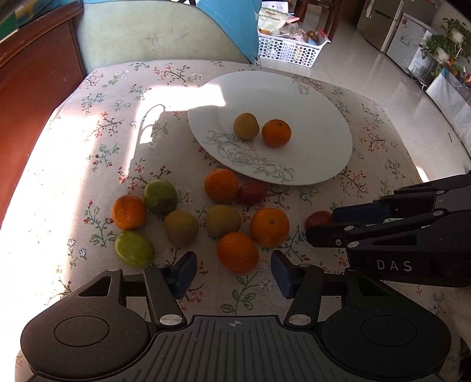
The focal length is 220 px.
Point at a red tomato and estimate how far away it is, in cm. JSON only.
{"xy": [251, 192], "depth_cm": 19.3}
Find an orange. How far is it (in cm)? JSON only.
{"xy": [276, 133], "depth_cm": 21.7}
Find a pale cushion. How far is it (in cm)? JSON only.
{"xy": [147, 32], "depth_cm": 25.6}
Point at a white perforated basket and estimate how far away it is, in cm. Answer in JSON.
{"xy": [288, 48], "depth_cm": 96.2}
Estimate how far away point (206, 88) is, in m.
0.258
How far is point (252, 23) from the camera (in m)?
0.259
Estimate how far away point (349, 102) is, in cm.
31.4
